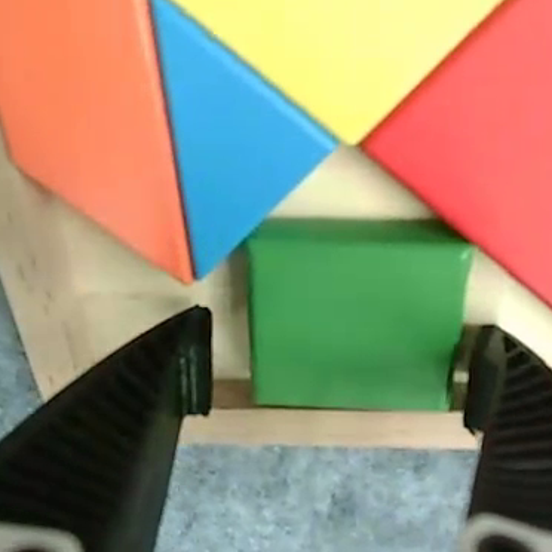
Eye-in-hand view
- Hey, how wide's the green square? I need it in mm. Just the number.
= 35
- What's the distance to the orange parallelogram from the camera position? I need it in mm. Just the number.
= 94
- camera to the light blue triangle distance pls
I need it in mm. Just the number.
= 95
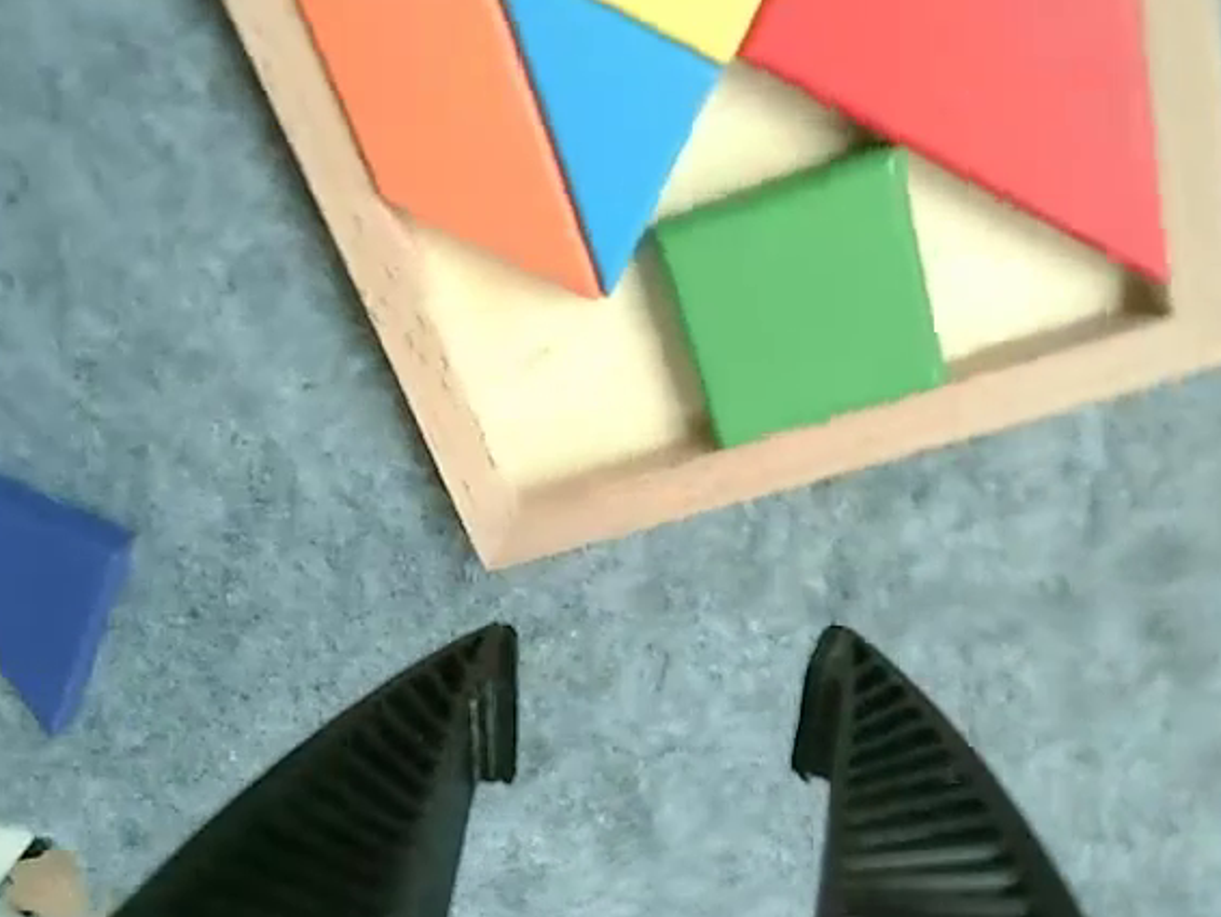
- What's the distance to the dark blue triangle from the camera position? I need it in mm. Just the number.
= 169
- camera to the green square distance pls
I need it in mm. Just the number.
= 141
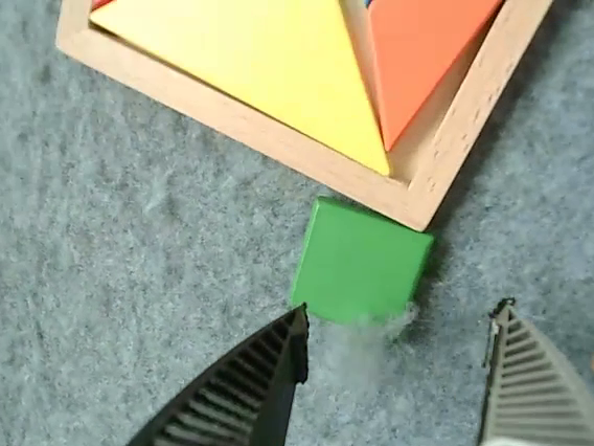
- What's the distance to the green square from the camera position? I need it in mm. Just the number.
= 133
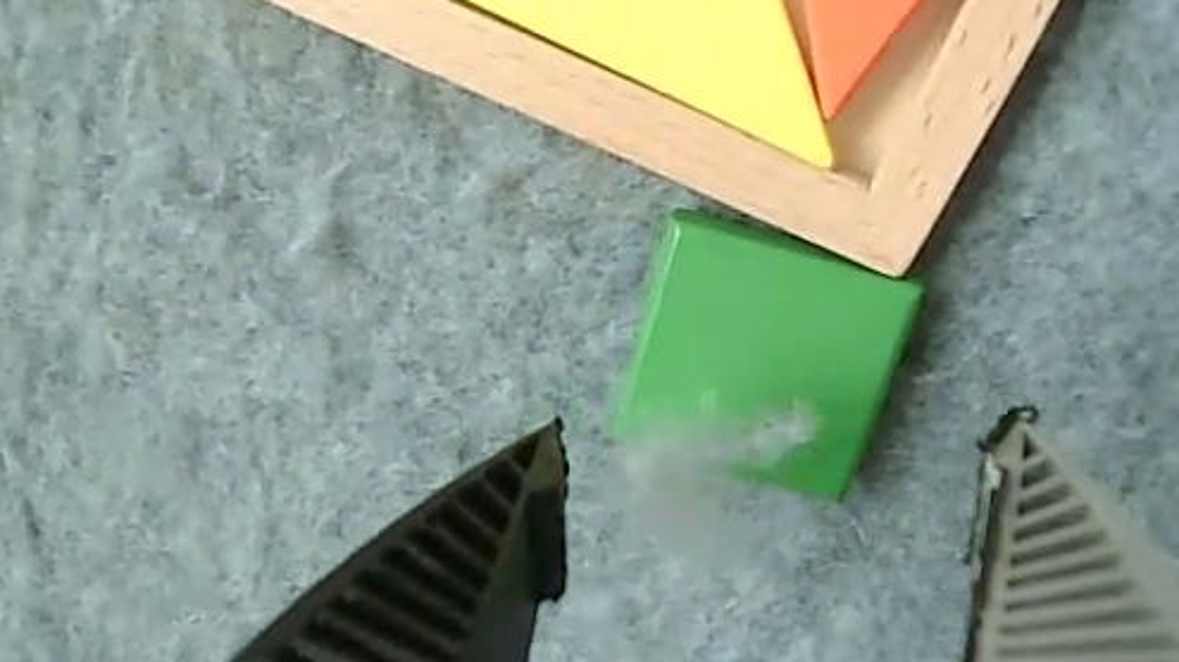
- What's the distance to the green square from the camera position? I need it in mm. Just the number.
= 146
